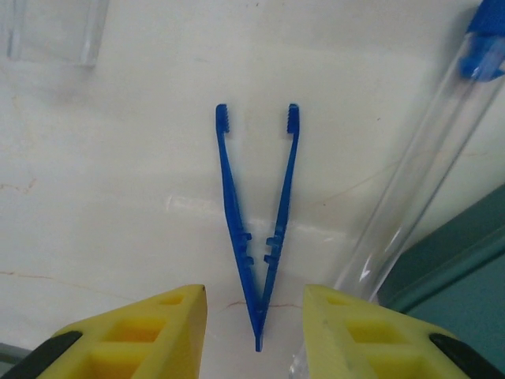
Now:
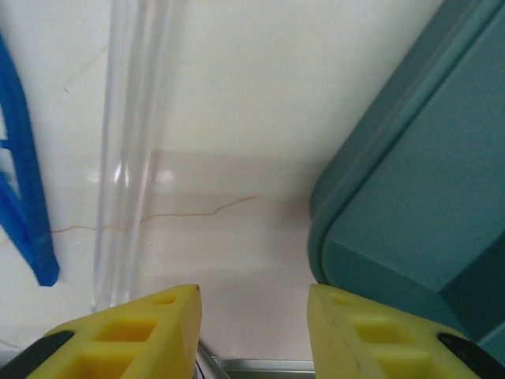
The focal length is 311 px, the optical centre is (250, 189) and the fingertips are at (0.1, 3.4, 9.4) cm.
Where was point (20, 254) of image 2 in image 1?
[251, 322]
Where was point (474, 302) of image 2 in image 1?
out of view
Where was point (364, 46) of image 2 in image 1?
out of view
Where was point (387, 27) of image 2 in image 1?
out of view
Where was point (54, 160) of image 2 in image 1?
[294, 254]
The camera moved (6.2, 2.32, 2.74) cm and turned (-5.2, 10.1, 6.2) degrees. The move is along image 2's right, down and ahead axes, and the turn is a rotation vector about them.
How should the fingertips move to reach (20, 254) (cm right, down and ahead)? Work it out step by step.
Match in image 1: (251, 322)
Lens distortion: small
Corrected for the turn = (251, 322) rotated by (5.2, -10.1, -6.2) degrees = (209, 293)
Disparity in x = 209 − 20 = 189 px
Pixels from centre = 209 − 250 = -41 px
Depth = (focal length × move right − pixels from centre × move ahead) ÷ disparity = (311 × 6.2 − (-41) × 2.74) ÷ 189 = (1928.2 − (-112.34)) ÷ 189 = 2040.54 ÷ 189 = 10.8 cm
Right of the camera = (x − centre x) × depth ÷ focal length = (20 − 250) × 10.8 ÷ 311 = -8.0 cm
Down from the camera = (y − centre y) × depth ÷ focal length = (254 − 189) × 10.8 ÷ 311 = 2.3 cm
From the fingertips = (right, down, depth) − fingertips = (-8.0, 2.3, 10.8) − (0.1, 3.4, 9.4) = (-8.1, -1.1, 1.4) cm
Would the fingertips close on that exact spot? no
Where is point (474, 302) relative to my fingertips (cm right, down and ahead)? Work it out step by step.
Match in image 1: out of view, so can't triangulate
Depth ≈ 11.4 cm
Right of the camera = (x − centre x) × depth ÷ focal length = (474 − 250) × 11.4 ÷ 311 = 8.2 cm
Down from the camera = (y − centre y) × depth ÷ focal length = (302 − 189) × 11.4 ÷ 311 = 4.1 cm
From the fingertips = (right, down, depth) − fingertips = (8.2, 4.1, 11.4) − (0.1, 3.4, 9.4) = (8.1, 0.7, 2.0) cm
Would the fingertips close on that exact spot? no
